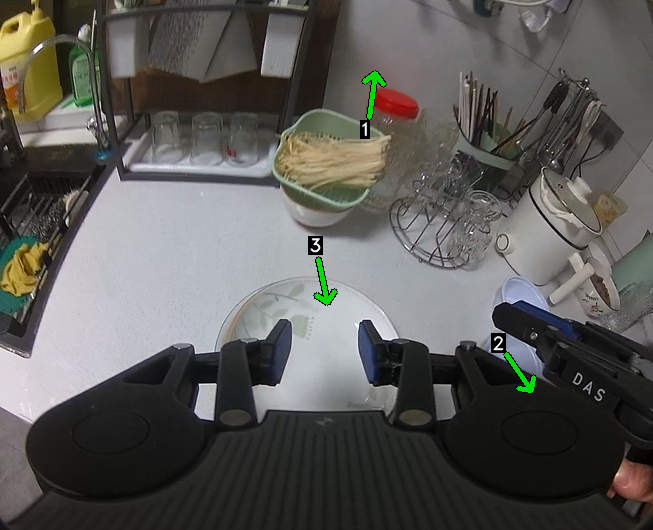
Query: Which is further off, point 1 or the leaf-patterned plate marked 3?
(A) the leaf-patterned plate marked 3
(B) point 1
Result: (B)
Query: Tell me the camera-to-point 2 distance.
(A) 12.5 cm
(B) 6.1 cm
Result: (B)
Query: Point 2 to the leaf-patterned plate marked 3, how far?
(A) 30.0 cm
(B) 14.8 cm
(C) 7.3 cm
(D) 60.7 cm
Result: (A)
